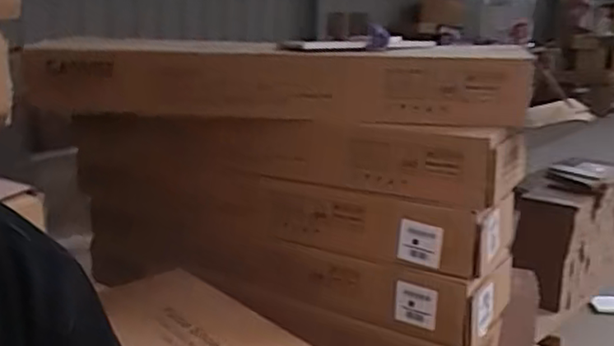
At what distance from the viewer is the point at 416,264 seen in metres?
1.50

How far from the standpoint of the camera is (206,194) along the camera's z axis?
1.78 m

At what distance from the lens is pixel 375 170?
59.02 inches

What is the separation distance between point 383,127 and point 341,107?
4.10 inches

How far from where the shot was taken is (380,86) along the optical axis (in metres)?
1.51

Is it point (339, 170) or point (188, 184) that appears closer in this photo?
point (339, 170)

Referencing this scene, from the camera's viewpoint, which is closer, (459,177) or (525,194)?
(459,177)

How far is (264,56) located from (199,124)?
292mm

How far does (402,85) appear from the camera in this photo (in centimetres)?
150.7

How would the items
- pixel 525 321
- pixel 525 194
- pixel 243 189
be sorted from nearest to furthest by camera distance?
pixel 243 189, pixel 525 321, pixel 525 194

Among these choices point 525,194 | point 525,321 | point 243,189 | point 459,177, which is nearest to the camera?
point 459,177

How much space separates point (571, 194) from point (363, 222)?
4.546 feet

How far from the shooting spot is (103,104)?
158.7 centimetres

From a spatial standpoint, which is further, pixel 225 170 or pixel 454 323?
pixel 225 170

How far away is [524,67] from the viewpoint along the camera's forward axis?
4.822ft

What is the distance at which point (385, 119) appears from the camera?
150.4 cm

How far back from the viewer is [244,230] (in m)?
1.75

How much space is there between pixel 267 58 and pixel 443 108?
1.388 ft

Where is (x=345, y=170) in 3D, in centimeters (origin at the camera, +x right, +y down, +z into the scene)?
(9.0, -0.5, 154.1)

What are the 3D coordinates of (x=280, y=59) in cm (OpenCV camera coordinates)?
(-6.3, -26.7, 154.5)

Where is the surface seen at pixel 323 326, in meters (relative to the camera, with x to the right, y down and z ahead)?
(0.042, 0.386, 1.646)

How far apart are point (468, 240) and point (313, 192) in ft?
1.27

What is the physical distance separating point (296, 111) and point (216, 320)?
0.51 meters
